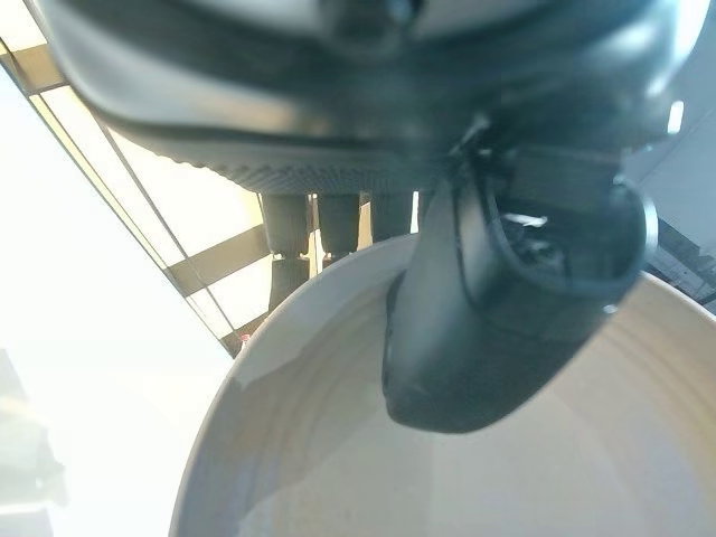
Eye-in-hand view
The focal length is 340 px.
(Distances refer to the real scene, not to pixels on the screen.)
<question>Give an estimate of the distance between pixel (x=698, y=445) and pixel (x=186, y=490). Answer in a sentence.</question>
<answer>Measured point to point, pixel (x=698, y=445) and pixel (x=186, y=490) are 15.5 cm apart.</answer>
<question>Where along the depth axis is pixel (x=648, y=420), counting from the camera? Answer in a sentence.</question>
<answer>Seen from the camera, pixel (x=648, y=420) lies at a depth of 11.9 cm.</answer>
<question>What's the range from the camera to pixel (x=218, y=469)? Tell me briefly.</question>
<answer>The depth of pixel (x=218, y=469) is 8.1 cm.</answer>
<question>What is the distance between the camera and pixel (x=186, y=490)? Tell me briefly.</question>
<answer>Pixel (x=186, y=490) appears at a camera distance of 7.7 cm.</answer>
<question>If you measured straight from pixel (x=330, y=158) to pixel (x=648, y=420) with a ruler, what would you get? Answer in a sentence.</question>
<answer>A string stretched from pixel (x=330, y=158) to pixel (x=648, y=420) would measure 13.6 cm.</answer>
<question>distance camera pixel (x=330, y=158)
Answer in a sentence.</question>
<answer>From where the picture was taken, pixel (x=330, y=158) is about 6.0 cm away.</answer>
